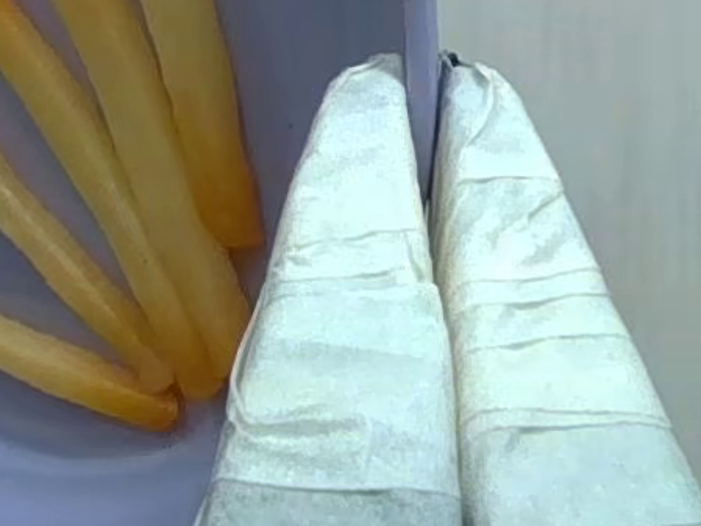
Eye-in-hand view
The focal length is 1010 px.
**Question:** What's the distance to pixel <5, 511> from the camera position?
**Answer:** 189 mm.

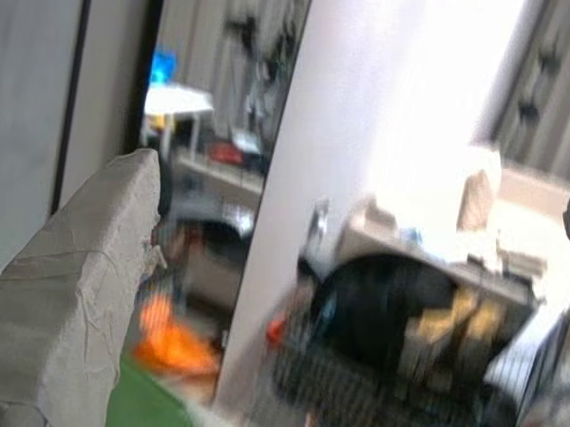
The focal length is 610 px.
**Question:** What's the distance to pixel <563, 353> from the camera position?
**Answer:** 1117 mm.

